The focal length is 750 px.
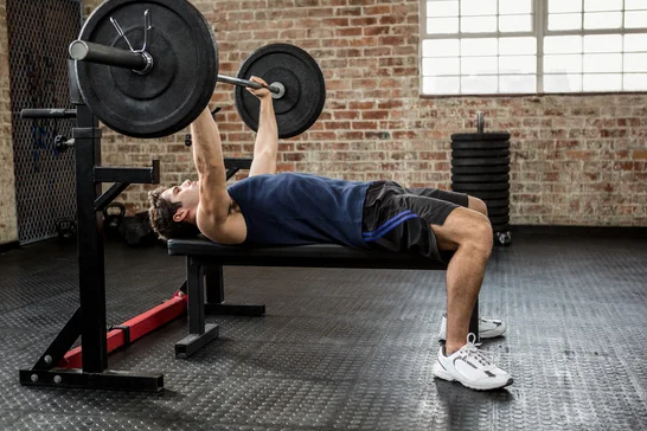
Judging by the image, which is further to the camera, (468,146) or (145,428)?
(468,146)

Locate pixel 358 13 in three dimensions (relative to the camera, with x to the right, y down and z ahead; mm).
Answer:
(266, -1536, 5657)

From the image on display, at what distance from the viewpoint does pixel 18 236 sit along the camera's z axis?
5353mm

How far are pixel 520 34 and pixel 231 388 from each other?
4143mm

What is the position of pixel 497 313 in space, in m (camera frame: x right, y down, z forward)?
(0.74, 0.42, 3.17)

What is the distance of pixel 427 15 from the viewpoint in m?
5.66

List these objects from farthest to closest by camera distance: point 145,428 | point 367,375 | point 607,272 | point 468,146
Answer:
point 468,146, point 607,272, point 367,375, point 145,428

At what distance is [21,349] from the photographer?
275 centimetres

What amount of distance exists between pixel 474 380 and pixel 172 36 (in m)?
1.32

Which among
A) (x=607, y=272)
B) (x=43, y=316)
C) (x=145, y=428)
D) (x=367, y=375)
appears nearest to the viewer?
(x=145, y=428)

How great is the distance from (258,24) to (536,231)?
8.75ft

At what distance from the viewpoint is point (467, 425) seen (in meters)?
1.95

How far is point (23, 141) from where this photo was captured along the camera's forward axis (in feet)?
17.8

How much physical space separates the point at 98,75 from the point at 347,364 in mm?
1209

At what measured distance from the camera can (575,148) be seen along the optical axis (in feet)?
17.9

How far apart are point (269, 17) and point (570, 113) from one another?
7.88 feet

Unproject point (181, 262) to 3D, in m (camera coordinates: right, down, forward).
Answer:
(-0.88, 0.29, 4.66)

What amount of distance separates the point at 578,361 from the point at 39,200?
4373 millimetres

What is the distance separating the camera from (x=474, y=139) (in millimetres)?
5060

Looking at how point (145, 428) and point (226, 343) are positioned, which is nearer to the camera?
point (145, 428)

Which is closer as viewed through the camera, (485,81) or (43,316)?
(43,316)

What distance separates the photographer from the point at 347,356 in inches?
102

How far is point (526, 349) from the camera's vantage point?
2.62 m
